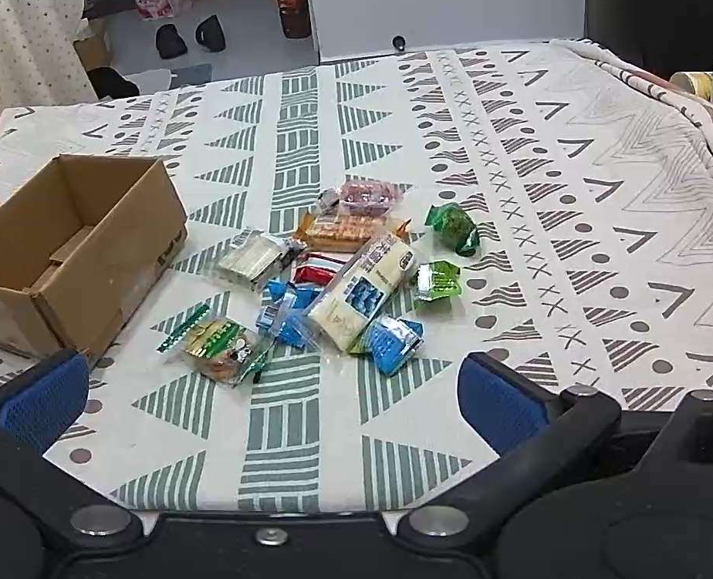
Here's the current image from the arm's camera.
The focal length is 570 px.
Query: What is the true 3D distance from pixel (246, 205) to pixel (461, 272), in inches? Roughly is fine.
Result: Approximately 10 in
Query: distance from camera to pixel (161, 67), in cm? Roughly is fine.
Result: Approximately 206 cm
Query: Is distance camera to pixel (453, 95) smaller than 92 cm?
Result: Yes
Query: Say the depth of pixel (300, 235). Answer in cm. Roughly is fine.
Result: Approximately 54 cm
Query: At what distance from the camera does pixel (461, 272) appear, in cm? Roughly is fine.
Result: Approximately 51 cm
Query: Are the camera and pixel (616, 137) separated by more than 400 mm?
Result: Yes
